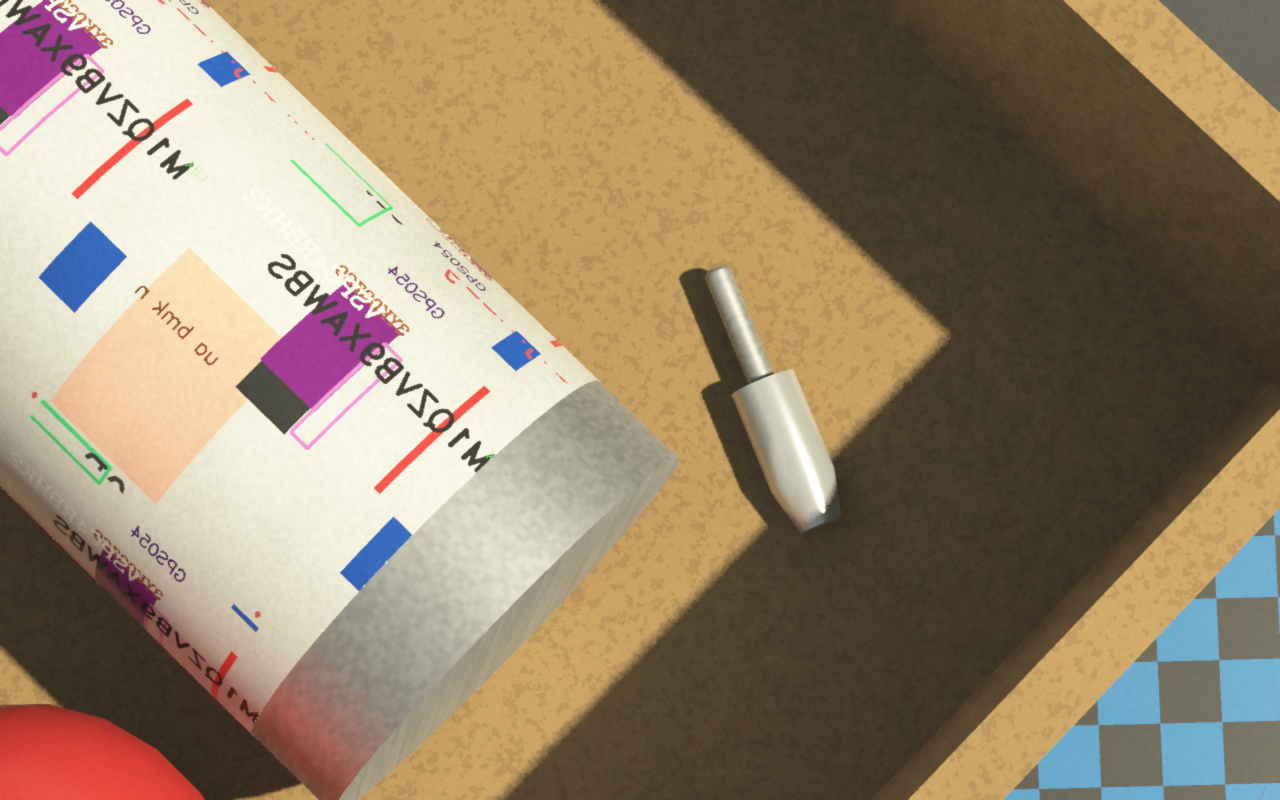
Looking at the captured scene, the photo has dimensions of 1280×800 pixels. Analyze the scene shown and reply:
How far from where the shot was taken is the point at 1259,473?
400mm

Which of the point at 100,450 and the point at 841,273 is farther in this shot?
the point at 841,273

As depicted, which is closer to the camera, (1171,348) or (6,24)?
(6,24)

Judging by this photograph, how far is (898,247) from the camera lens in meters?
0.48

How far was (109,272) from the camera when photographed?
40.9cm

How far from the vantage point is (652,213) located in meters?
0.48

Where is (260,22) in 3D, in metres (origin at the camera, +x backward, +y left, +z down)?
(-0.481, 0.056, -0.056)

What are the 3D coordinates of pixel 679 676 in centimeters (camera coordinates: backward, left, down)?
(-46.9, -0.6, 4.0)

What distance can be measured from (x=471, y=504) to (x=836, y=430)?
8.4 centimetres

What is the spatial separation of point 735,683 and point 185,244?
11.0 cm

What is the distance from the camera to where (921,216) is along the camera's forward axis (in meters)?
0.48

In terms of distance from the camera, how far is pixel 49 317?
1.347 feet

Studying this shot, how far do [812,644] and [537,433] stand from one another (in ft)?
0.24

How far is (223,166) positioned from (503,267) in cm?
7.0

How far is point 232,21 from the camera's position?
0.48m

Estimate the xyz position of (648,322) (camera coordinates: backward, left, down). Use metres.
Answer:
(-0.475, -0.001, -0.011)

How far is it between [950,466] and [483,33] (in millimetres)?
94

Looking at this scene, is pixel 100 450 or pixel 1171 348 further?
pixel 1171 348

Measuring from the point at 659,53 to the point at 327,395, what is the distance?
9.9 centimetres

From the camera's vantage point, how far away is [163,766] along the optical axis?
0.43 m

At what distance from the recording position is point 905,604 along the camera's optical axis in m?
0.47
